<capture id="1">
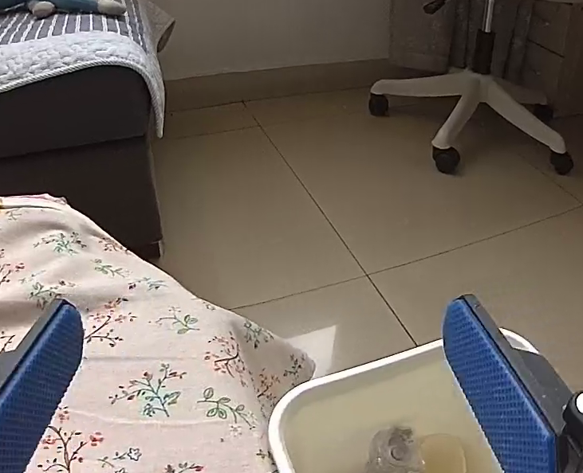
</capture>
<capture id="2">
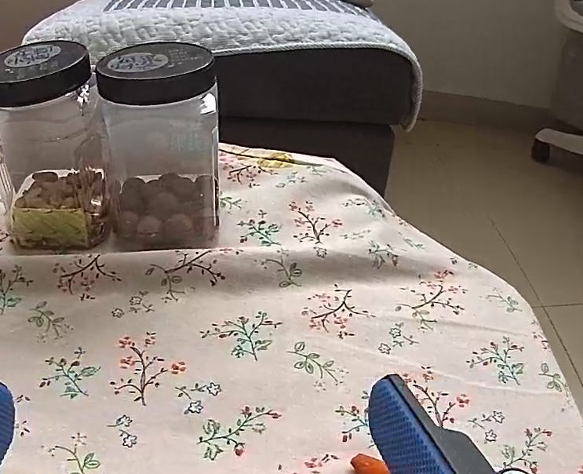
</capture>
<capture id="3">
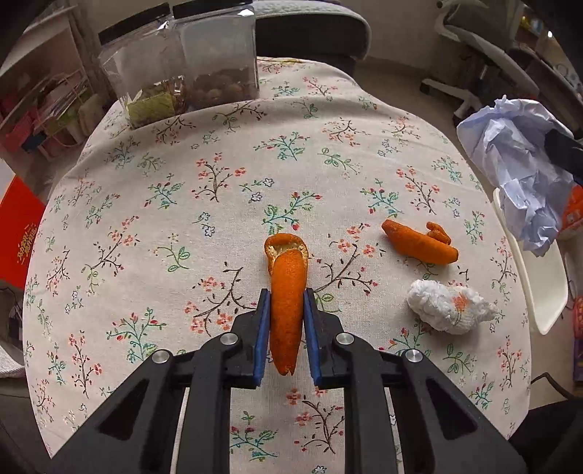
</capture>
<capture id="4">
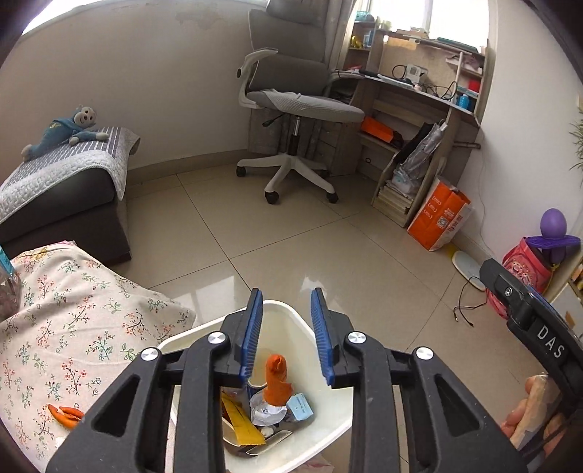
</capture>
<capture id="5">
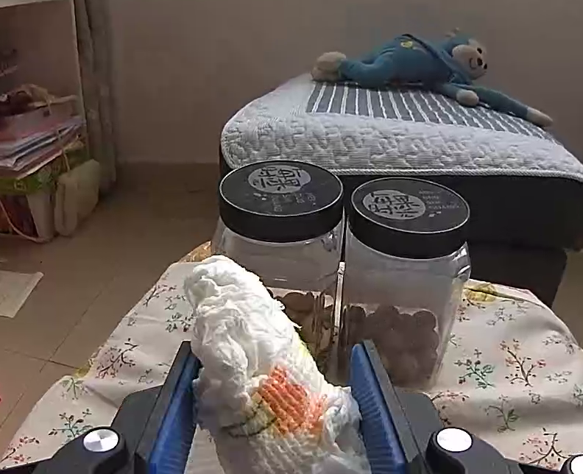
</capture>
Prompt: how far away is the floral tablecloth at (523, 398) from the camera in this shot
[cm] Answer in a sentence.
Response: The z-distance from the camera to the floral tablecloth at (523, 398) is 33.4 centimetres.

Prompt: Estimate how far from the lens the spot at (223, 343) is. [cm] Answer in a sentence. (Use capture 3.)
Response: Relative to the camera, the spot at (223, 343) sits at a depth of 7.4 centimetres.

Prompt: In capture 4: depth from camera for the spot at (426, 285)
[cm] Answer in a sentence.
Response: The depth of the spot at (426, 285) is 78.3 centimetres.

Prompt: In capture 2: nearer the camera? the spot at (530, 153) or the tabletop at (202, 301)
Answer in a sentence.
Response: Comparing the spot at (530, 153) with the tabletop at (202, 301), the nearer to the camera is the tabletop at (202, 301).

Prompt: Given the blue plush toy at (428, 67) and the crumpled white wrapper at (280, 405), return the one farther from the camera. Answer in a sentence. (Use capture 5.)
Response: Comparing the blue plush toy at (428, 67) with the crumpled white wrapper at (280, 405), the object at greater depth is the blue plush toy.

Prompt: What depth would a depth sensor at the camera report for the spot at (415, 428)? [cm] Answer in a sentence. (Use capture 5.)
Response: The depth of the spot at (415, 428) is 8.4 centimetres.

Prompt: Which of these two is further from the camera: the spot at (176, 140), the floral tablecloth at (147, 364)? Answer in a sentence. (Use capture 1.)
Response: Of the spot at (176, 140) and the floral tablecloth at (147, 364), the one sitting further away is the spot at (176, 140).

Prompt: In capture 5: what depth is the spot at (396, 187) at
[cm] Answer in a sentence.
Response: By my estimate, the spot at (396, 187) is 35.6 centimetres from the camera.

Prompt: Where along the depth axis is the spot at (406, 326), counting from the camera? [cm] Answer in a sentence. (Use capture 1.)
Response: The camera is separated from the spot at (406, 326) by 73.4 centimetres.

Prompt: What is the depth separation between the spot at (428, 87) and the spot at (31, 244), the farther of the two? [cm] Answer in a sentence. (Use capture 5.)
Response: Behind the spot at (428, 87), at a greater camera distance, sits the spot at (31, 244), by 21.3 centimetres.

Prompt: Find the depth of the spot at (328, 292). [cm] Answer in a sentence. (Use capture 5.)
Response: The photo places the spot at (328, 292) at a depth of 33.8 centimetres.

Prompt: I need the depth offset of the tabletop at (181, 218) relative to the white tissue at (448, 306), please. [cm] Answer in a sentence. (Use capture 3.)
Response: Relative to the camera, the tabletop at (181, 218) is deeper than the white tissue at (448, 306) by 5.7 centimetres.

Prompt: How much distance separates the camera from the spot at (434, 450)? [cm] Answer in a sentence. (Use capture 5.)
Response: The range from the camera to the spot at (434, 450) is 7.4 centimetres.

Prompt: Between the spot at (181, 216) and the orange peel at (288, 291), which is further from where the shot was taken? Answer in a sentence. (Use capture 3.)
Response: For the orange peel at (288, 291) versus the spot at (181, 216), the deeper object is the spot at (181, 216).

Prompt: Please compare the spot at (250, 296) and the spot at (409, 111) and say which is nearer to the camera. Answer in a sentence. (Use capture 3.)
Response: Looking at the spot at (250, 296) and the spot at (409, 111), the camera sits closer to the spot at (250, 296).

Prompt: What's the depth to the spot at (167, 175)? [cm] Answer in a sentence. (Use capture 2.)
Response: Along the camera's viewing axis, the spot at (167, 175) is 36.4 centimetres out.

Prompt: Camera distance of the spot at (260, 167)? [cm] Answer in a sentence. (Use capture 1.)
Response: The depth of the spot at (260, 167) is 108.5 centimetres.

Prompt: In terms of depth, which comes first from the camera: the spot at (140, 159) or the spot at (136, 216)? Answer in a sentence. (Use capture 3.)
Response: Looking at the spot at (140, 159) and the spot at (136, 216), the camera sits closer to the spot at (136, 216).

